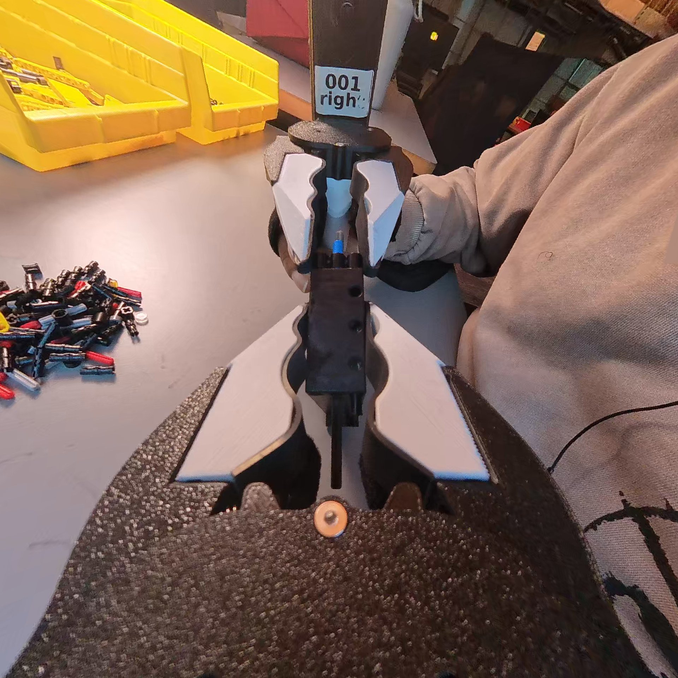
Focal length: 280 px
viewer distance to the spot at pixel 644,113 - 0.207 m.
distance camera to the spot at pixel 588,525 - 0.166 m.
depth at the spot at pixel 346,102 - 0.205 m.
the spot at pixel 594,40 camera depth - 4.353 m.
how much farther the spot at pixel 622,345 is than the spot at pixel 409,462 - 0.114 m.
